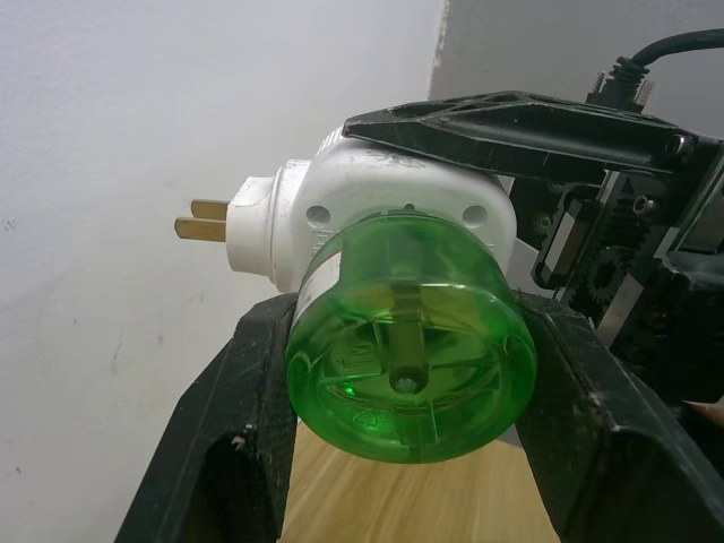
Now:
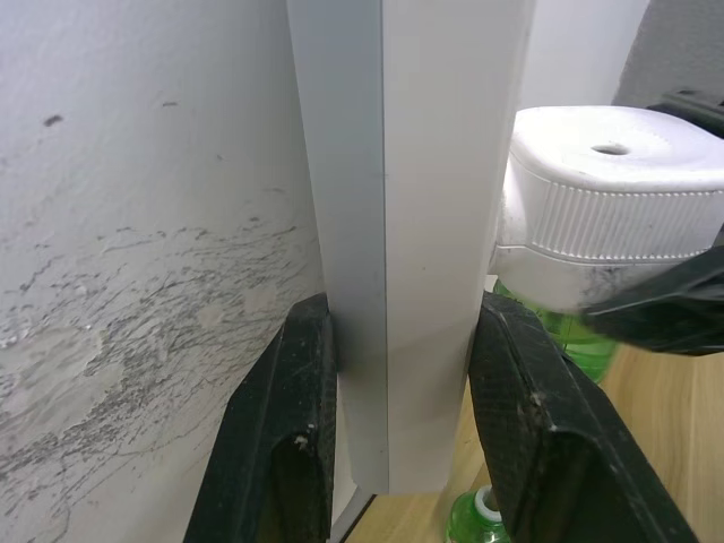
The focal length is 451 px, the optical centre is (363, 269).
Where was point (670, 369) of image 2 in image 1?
[456, 518]
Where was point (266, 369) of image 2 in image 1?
on the gripper
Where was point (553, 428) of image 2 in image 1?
on the gripper
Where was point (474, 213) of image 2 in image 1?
moved
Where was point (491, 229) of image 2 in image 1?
moved
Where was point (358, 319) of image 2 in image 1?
moved
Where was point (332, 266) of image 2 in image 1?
moved
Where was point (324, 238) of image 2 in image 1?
moved
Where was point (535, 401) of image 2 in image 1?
on the gripper
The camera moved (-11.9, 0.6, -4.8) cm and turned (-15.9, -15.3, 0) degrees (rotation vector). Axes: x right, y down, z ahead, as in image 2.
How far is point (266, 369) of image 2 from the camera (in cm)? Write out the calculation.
Match in image 1: it moves with the camera, so can't triangulate
Estimated depth ≈ 7.0 cm
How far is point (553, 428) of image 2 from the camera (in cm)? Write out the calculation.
Match in image 1: it moves with the camera, so can't triangulate
Estimated depth ≈ 5.9 cm
